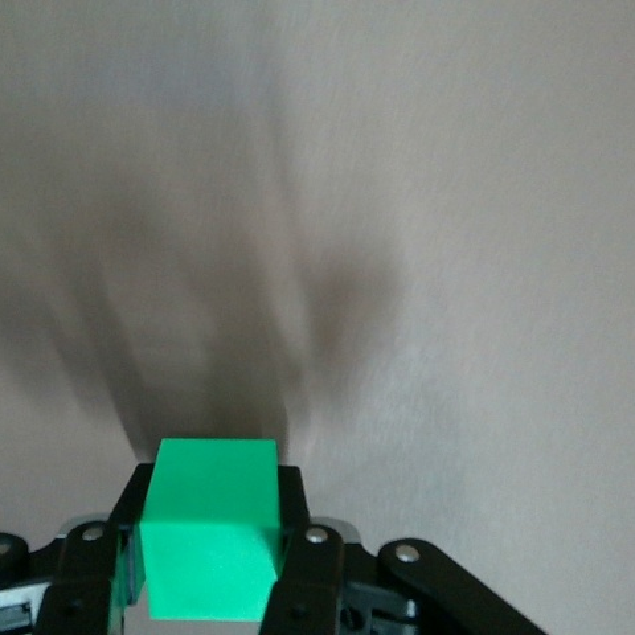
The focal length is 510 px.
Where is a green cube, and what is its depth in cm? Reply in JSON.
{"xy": [212, 515], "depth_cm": 12.6}
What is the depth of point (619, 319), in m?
0.14
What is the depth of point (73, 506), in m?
0.17
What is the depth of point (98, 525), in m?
0.12
